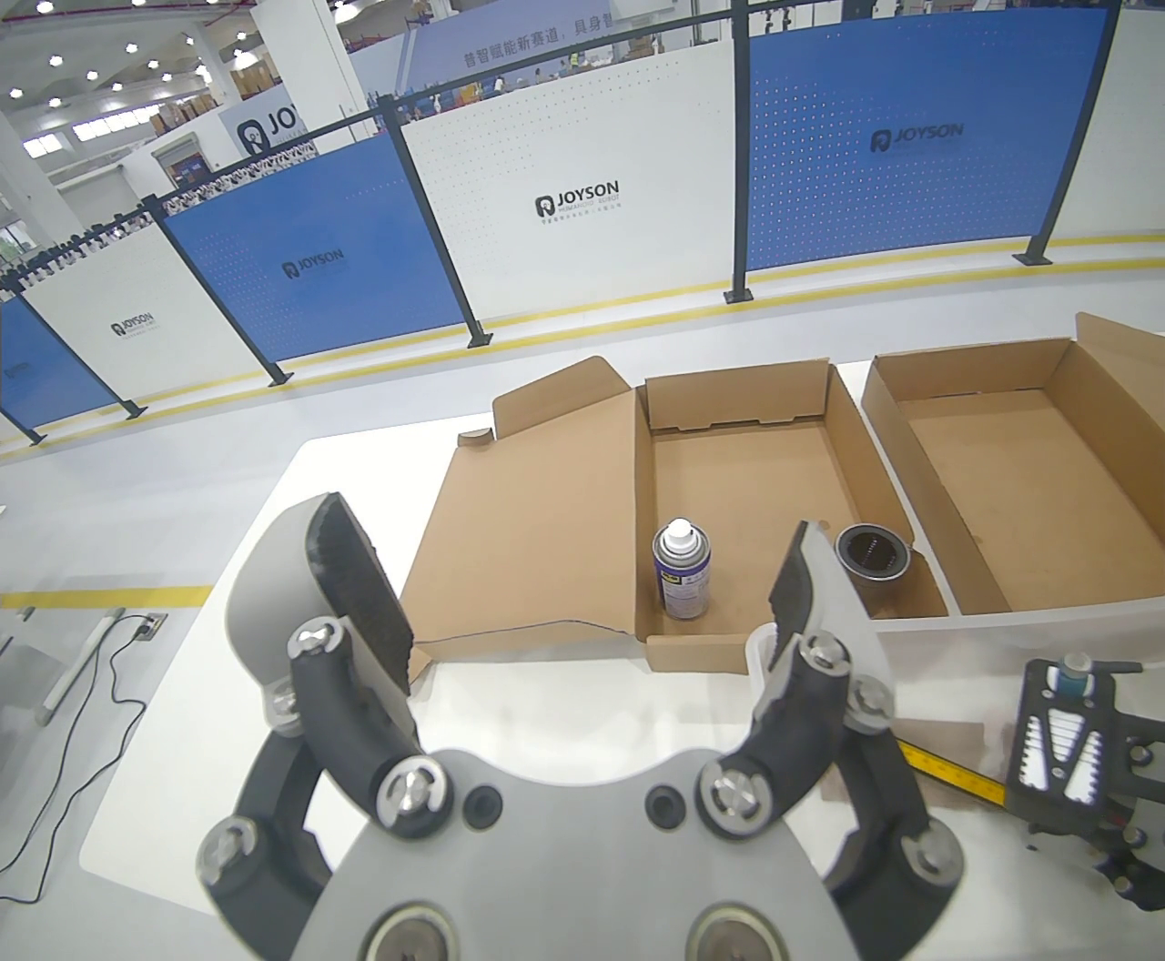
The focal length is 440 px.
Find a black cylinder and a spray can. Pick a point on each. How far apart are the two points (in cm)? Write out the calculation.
Black cylinder: pixel (874, 560), depth ≈ 33.0 cm
Spray can: pixel (681, 579), depth ≈ 33.4 cm
Gap across the image ≈ 15.1 cm
Depth gap = 33.4 − 33.0 = 0.4 cm
Distance = √(gap across the image² + depth gap²) = √(15.1² + 0.4²) = 15.1 cm
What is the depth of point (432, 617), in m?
0.437
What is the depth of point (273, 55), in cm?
185.7
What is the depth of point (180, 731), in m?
0.428
